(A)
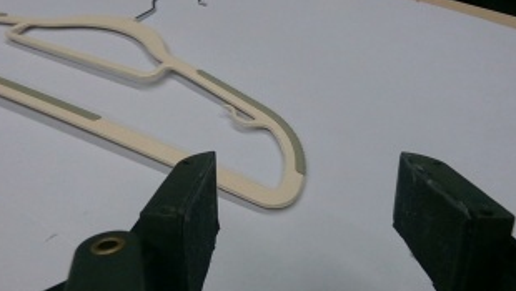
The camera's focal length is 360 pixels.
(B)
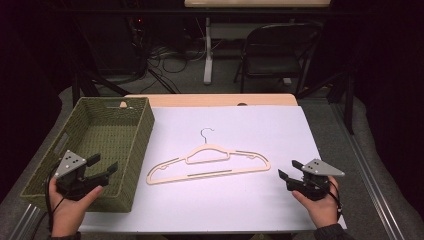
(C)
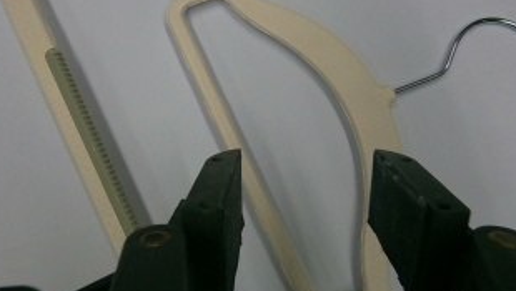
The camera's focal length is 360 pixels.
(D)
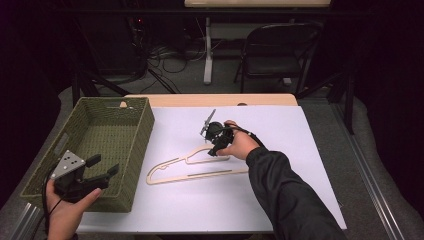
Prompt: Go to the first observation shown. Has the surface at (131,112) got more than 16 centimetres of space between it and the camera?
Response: yes

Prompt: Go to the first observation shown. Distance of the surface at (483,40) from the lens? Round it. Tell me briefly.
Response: Close to 33 centimetres.

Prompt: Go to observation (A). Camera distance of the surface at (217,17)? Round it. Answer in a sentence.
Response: It's about 37 centimetres away.

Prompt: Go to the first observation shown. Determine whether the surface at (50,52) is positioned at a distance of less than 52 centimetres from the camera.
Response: yes

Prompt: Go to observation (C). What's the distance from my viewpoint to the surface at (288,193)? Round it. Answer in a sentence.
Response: The camera is 15 centimetres from the surface at (288,193).

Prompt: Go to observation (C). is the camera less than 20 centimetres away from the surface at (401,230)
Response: yes

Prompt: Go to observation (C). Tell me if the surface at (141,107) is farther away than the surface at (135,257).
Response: yes

